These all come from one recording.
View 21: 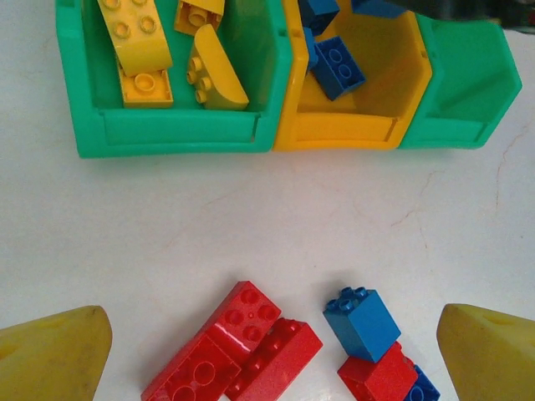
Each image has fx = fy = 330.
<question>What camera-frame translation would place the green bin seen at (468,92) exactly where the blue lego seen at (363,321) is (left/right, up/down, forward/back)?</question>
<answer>Left by 0.138m, down by 0.195m and back by 0.106m.</answer>
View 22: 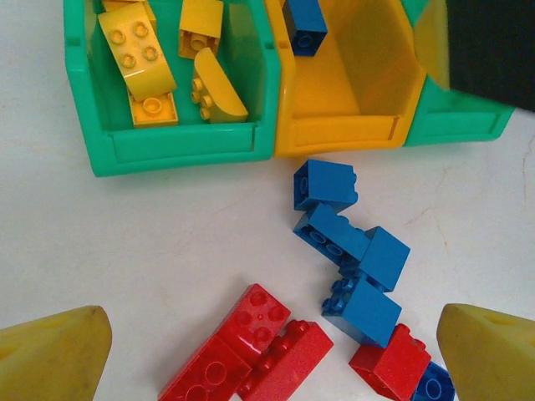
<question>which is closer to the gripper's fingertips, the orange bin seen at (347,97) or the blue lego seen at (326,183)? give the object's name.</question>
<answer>The blue lego.</answer>
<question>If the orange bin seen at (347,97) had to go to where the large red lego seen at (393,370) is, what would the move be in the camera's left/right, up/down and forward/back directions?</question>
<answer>Right by 0.006m, down by 0.211m and back by 0.100m.</answer>
